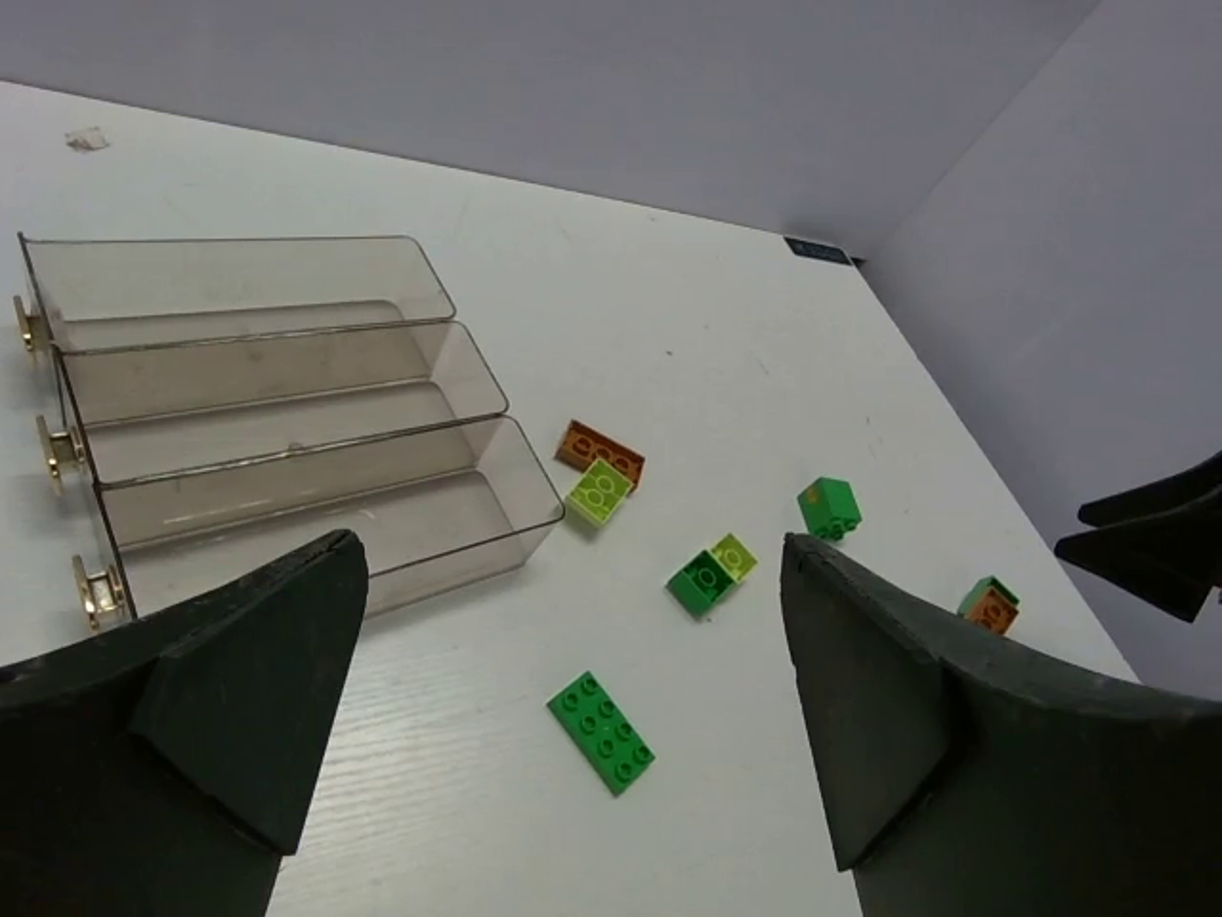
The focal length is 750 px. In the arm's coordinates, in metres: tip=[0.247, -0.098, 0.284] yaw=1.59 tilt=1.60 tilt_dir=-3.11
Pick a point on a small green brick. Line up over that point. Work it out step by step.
Small green brick: pixel (583, 707)
Spot straight below the gripper: (316, 862)
Error right in the image ≈ 0.127 m
Error up in the image ≈ 0.094 m
Image right, in the arm's axes = (cos(yaw), sin(yaw)) = (cos(1.59), sin(1.59)) = (-0.019, 1.000)
Image up, in the arm's axes = (-sin(yaw), cos(yaw)) = (-1.000, -0.019)
Move = error right × image right + error up × image up = 0.127 × (-0.019, 1.000) + 0.094 × (-1.000, -0.019) = (-0.096, 0.125) m
Target = tip + move = (0.247, -0.098) + (-0.096, 0.125) = (0.151, 0.027) m
Distance to move = √((-0.096)² + 0.125²) = 0.158 m
Lined up already (within 0.02 m)? 0.158 ≥ 0.02, so no
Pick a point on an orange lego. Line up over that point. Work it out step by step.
Orange lego: pixel (583, 444)
Spot straight below the gripper: (316, 862)
Error right in the image ≈ 0.119 m
Error up in the image ≈ 0.290 m
Image right, in the arm's axes = (cos(yaw), sin(yaw)) = (cos(1.59), sin(1.59)) = (-0.019, 1.000)
Image up, in the arm's axes = (-sin(yaw), cos(yaw)) = (-1.000, -0.019)
Move = error right × image right + error up × image up = 0.119 × (-0.019, 1.000) + 0.290 × (-1.000, -0.019) = (-0.292, 0.113) m
Target = tip + move = (0.247, -0.098) + (-0.292, 0.113) = (-0.045, 0.015) m
Distance to move = √((-0.292)² + 0.113²) = 0.313 m
Lined up already (within 0.02 m)? 0.313 ≥ 0.02, so no
